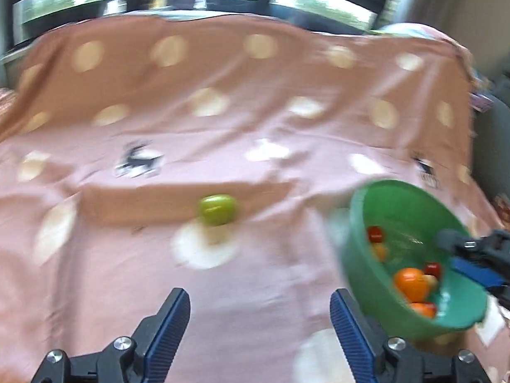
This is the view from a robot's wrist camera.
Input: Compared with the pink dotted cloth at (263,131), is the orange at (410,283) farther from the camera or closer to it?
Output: Closer.
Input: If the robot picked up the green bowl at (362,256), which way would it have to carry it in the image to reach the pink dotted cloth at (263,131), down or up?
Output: Up.
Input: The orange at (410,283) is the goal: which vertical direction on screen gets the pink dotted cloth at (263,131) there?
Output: Down.
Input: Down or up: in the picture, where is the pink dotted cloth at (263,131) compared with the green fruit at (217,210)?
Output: Up.
